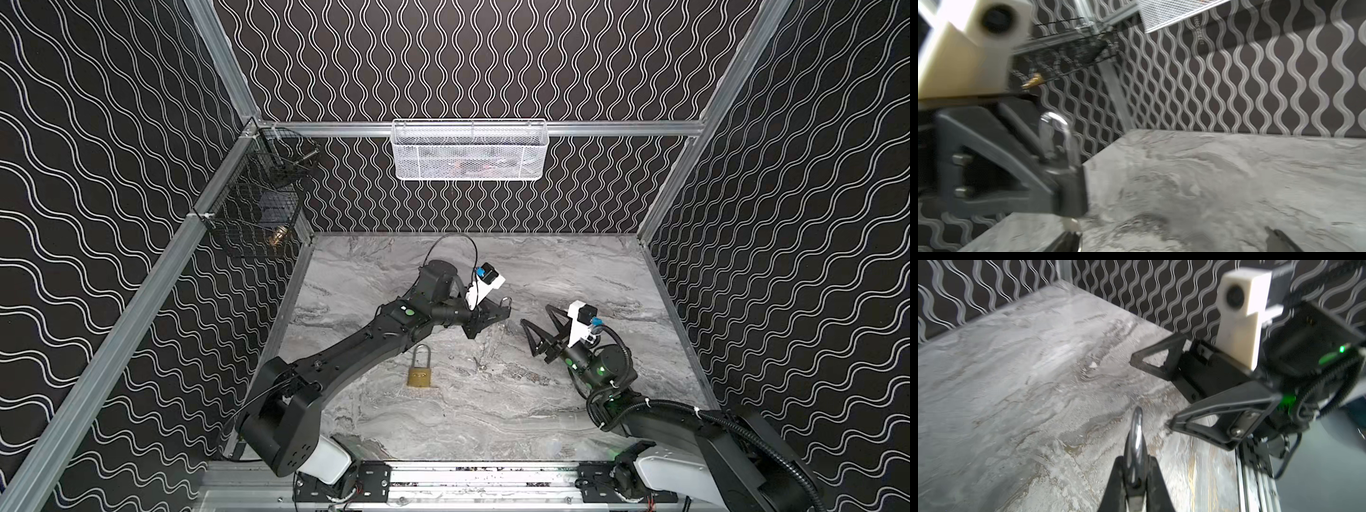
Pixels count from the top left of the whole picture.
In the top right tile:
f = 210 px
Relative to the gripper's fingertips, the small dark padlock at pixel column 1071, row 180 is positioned 5.5 cm left, 0.5 cm up and 3.3 cm forward.
